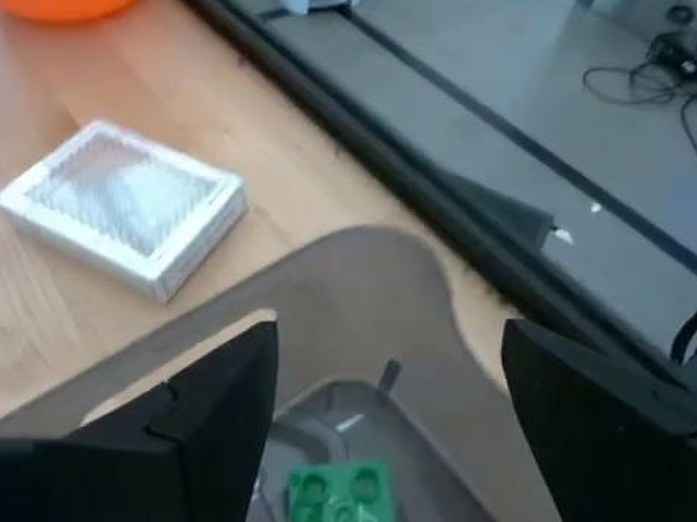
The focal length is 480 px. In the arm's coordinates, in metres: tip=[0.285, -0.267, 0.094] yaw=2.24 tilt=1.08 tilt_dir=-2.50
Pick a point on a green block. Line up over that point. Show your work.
Green block: pixel (339, 491)
Going straight down, the gripper lands at: (357, 463)
Error right in the image ≈ -0.008 m
Error up in the image ≈ -0.014 m
Image right, in the arm's axes = (cos(yaw), sin(yaw)) = (cos(2.24), sin(2.24)) = (-0.620, 0.784)
Image up, in the arm's axes = (-sin(yaw), cos(yaw)) = (-0.784, -0.620)
Move = error right × image right + error up × image up = -0.008 × (-0.620, 0.784) + (-0.014) × (-0.784, -0.620) = (0.016, 0.002) m
Goal = tip + move = (0.285, -0.267) + (0.016, 0.002) = (0.301, -0.265) m
Distance to move = √(0.016² + 0.002²) = 0.016 m
Lined up before moving (within 0.02 m)? 0.016 < 0.02, so yes
